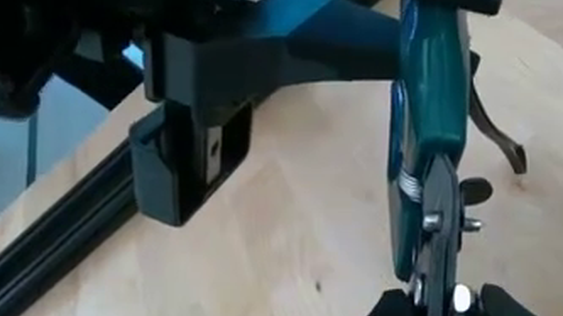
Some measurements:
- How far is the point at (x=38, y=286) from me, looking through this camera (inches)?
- 20.3 in
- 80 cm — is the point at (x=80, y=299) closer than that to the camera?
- yep
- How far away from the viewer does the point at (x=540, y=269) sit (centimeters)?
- 23.8 cm
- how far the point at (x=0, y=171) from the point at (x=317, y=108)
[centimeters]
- 327.0 cm
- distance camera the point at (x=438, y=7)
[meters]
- 0.128 m
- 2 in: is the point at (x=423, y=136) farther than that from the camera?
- yep
